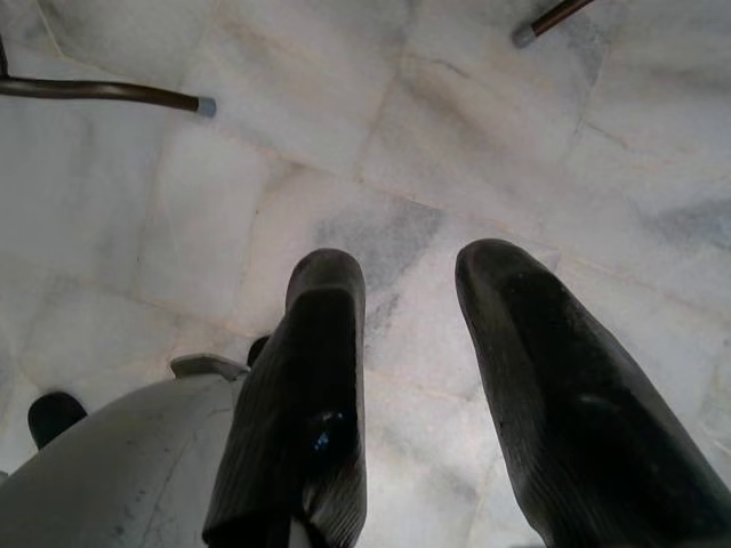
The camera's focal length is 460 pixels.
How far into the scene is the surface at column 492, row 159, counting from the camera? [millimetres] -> 665 mm
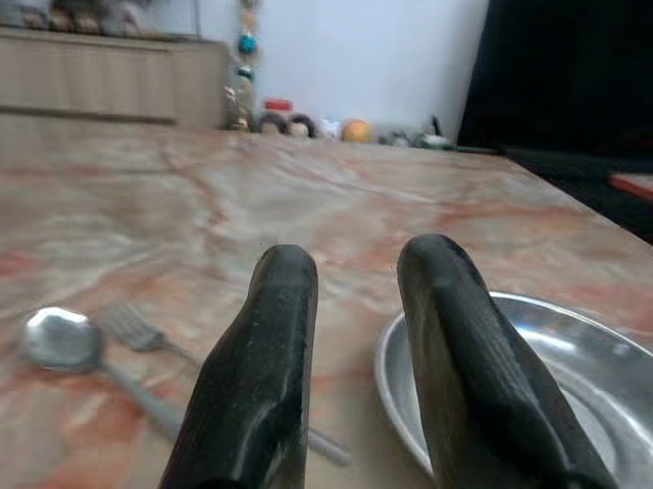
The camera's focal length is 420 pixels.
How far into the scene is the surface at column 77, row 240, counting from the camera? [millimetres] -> 404 mm
